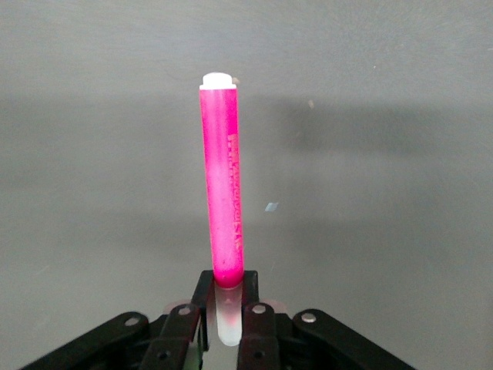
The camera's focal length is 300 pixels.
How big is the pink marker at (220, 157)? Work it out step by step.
True span: about 10.1 cm
Edges: (217, 73), (226, 288)
Span in the image = sqrt((226 - 217)^2 + (288 - 73)^2) = 215 px
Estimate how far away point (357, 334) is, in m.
0.101
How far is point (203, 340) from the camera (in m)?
0.126
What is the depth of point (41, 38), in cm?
19.5
